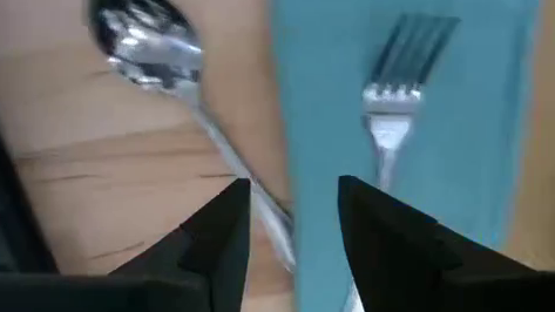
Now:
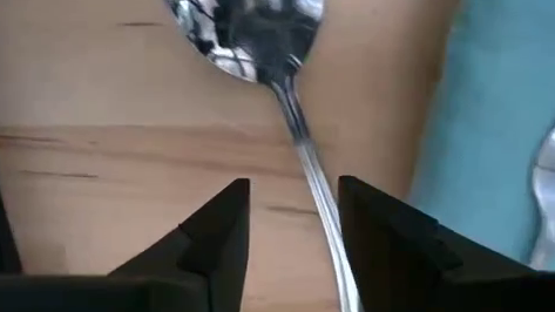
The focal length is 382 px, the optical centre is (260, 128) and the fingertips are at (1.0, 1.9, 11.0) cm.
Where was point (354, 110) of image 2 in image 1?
[238, 102]
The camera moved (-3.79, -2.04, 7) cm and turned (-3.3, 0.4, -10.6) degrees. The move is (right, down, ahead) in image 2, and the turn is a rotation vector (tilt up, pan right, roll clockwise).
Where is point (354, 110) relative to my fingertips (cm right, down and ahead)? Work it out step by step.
In image 1: (238, 102)
Lens distortion: small
Corrected for the turn = (238, 102) rotated by (3.3, -0.4, 10.6) degrees = (242, 76)
Parallax in x = 242 - 354 = -112 px
Pixels from centre = 242 - 260 = -18 px
Depth = (focal length * move right - pixels from centre * move ahead) / parallax = (382 * (-3.79) - (-18) * 7) / (-112) = (-1447.78 - (-126)) / (-112) = -1321.78 / (-112) = 11.8 cm
Right of the camera = (x - centre x) * depth / focal length = (354 - 260) * 11.8 / 382 = 2.9 cm
Down from the camera = (y - centre y) * depth / focal length = (110 - 128) * 11.8 / 382 = -0.6 cm
Offset = (right, down, depth) - fingertips = (2.9, -0.6, 11.8) - (1.0, 1.9, 11.0) = (1.9, -2.5, 0.8) cm
If I closed now, would that point be between the fingertips? no
